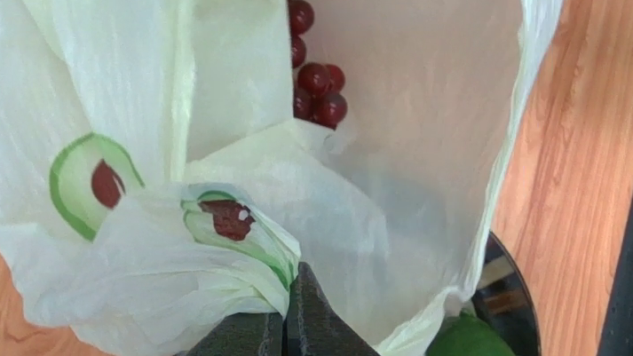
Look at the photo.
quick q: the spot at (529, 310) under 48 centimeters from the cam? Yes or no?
yes
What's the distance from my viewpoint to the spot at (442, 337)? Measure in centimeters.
32.5 centimeters
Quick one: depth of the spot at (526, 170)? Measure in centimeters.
39.5 centimeters
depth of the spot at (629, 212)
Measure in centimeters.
40.0 centimeters
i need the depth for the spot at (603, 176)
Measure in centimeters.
39.9 centimeters
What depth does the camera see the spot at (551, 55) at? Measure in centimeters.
40.6 centimeters
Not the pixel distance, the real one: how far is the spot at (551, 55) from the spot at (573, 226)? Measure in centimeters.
11.8 centimeters
